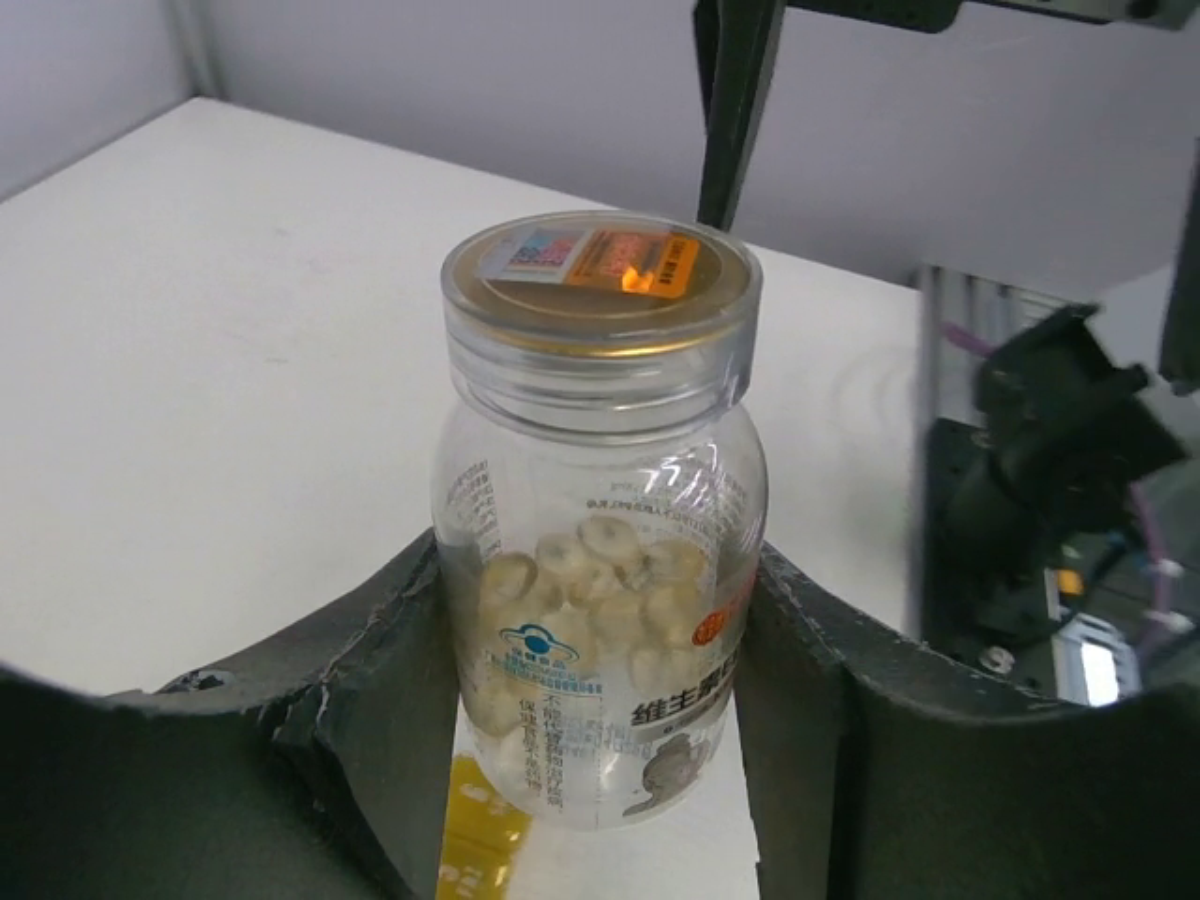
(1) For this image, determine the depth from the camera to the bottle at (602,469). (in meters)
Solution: 0.089
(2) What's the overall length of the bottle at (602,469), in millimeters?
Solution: 96
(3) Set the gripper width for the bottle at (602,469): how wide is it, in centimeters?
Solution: 4.7
